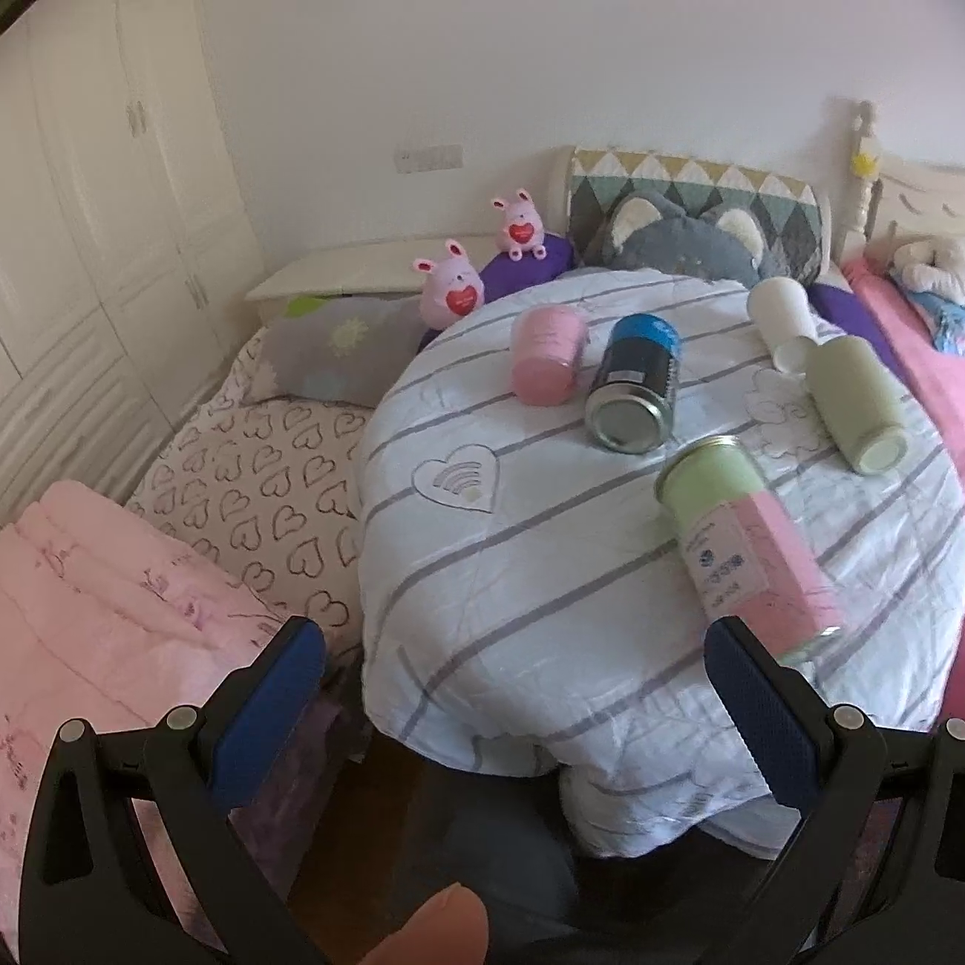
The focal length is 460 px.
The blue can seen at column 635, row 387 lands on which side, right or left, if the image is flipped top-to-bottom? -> Right
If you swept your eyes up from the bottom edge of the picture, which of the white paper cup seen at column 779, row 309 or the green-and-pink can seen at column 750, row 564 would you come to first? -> The green-and-pink can
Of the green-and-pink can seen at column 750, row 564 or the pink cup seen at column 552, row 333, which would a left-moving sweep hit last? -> The pink cup
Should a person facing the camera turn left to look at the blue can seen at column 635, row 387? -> Yes
